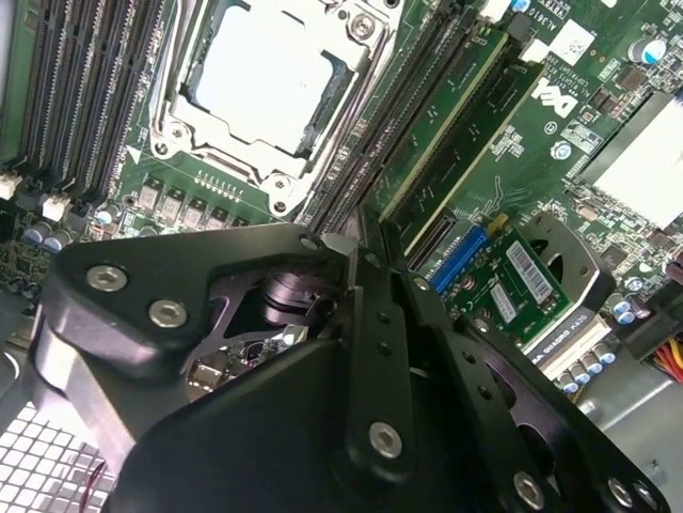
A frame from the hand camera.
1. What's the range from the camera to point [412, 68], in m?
Its depth is about 0.161m.
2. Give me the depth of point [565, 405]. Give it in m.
Around 0.102m.
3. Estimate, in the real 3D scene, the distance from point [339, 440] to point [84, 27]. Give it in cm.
About 17.2cm, straight-line.
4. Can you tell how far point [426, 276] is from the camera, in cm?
Around 21.4cm.
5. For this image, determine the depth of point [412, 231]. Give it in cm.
Approximately 17.3cm.
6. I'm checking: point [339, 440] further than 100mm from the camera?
No.
